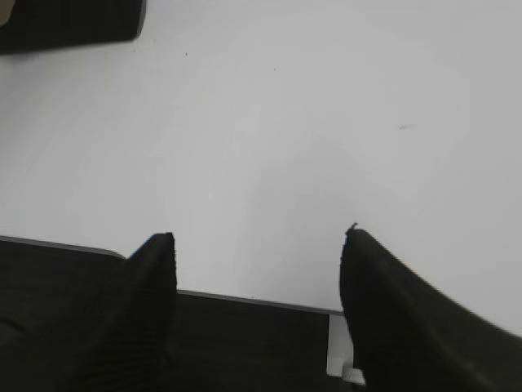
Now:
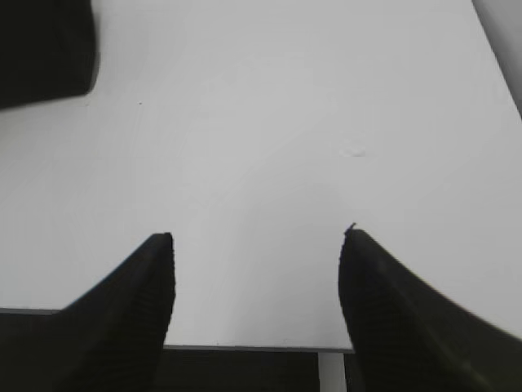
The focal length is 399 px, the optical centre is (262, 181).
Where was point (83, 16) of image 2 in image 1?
out of view
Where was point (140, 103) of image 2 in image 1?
[188, 54]
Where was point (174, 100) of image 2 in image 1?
[222, 54]
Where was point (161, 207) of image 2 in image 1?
[204, 159]
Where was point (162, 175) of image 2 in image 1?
[206, 129]
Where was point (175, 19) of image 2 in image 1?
out of view
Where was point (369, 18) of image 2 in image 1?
out of view
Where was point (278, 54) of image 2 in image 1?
[330, 13]
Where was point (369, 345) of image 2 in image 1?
on the gripper
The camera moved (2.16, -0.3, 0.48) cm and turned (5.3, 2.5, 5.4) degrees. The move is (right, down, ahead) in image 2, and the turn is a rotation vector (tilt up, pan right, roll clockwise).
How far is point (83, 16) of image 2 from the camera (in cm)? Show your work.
Match in image 1: out of view, so can't triangulate
Depth ~ 42.8 cm
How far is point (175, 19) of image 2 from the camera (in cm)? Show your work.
Match in image 1: out of view, so can't triangulate
Depth ~ 50.6 cm
